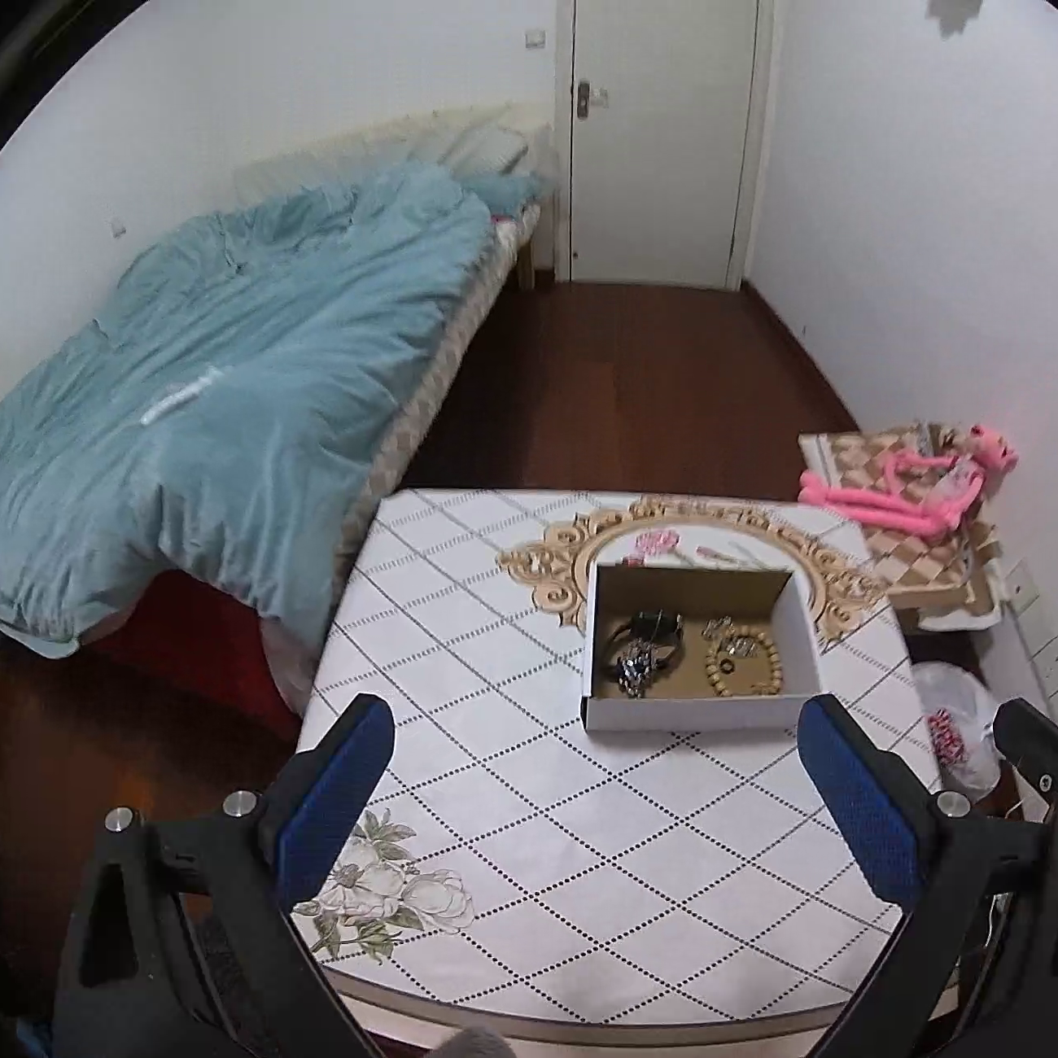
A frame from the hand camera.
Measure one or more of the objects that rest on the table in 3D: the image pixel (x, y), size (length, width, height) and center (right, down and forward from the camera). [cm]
white cardboard box: [779, 601], [19.2, 13.5, 7.1], [14.1, 10.2, 38.8] cm

